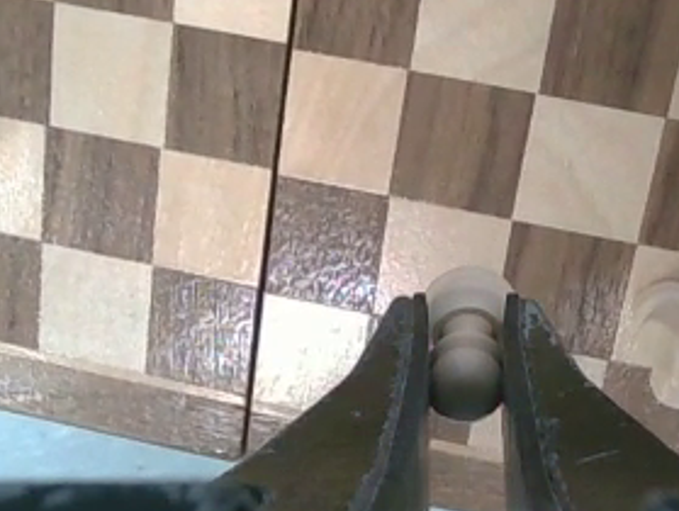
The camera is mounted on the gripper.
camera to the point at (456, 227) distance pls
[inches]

8.9

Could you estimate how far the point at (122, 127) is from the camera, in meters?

0.238

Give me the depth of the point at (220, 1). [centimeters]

22.2

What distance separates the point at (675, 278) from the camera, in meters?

0.216

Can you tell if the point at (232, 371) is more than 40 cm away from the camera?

No.

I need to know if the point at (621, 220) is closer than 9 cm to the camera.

No.

